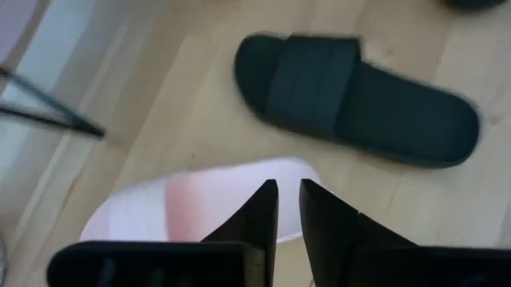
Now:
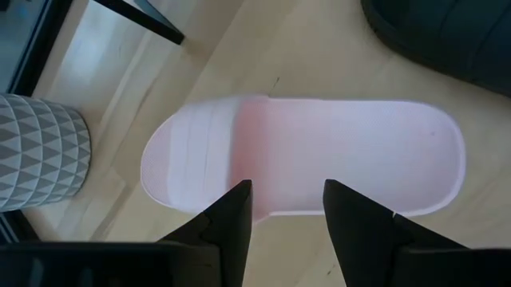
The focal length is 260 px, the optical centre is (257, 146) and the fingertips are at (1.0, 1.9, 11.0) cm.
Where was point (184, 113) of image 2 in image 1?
[118, 199]
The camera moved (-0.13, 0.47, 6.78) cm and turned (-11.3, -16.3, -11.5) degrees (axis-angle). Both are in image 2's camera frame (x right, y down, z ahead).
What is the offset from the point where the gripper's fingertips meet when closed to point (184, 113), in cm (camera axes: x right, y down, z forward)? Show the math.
In image 1: (118, 199)
Lens distortion: small
Without the rotation = (118, 199) rotated by (11.3, 16.3, 11.5) degrees = (201, 126)
Shift in x = 201 - 184 = 17 px
Pixels from centre = 201 - 257 = -56 px
Depth = (focal length * move right - pixels from centre * move ahead) / shift = (260 * (-0.13) - (-56) * 6.78) / 17 = (-33.8 - (-379.68)) / 17 = 345.88 / 17 = 20.3 cm
Right of the camera = (x - centre x) * depth / focal length = (184 - 257) * 20.3 / 260 = -5.7 cm
Down from the camera = (y - centre y) * depth / focal length = (113 - 146) * 20.3 / 260 = -2.6 cm
From the fingertips = (right, down, depth) - fingertips = (-5.7, -2.6, 20.3) - (1.0, 1.9, 11.0) = (-6.7, -4.5, 9.3) cm
If I closed now, would that point be between the fingertips? no
